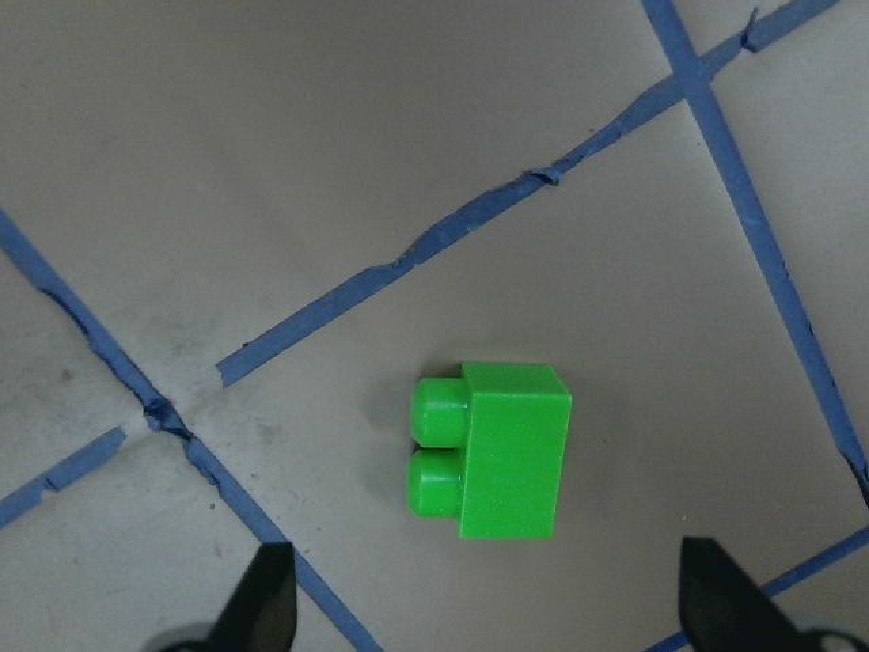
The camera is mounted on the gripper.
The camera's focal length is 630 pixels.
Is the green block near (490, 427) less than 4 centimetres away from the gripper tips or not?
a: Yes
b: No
b
